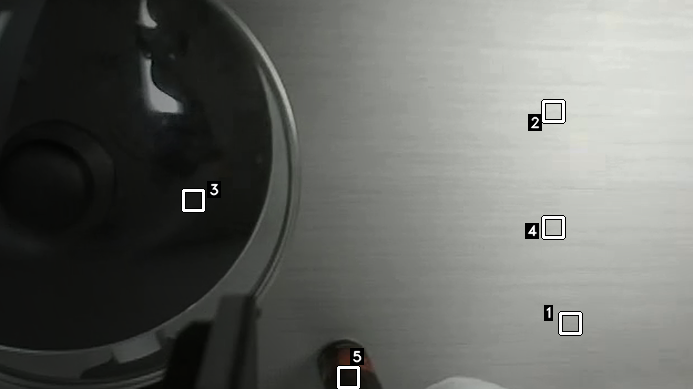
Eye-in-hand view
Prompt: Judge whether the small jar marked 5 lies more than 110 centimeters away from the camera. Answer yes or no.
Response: no

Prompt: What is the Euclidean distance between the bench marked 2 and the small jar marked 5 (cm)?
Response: 23.9 centimeters

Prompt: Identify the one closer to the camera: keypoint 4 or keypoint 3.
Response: keypoint 3

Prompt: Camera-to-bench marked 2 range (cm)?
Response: 59.0 centimeters

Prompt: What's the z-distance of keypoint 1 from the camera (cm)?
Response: 65.1 centimeters

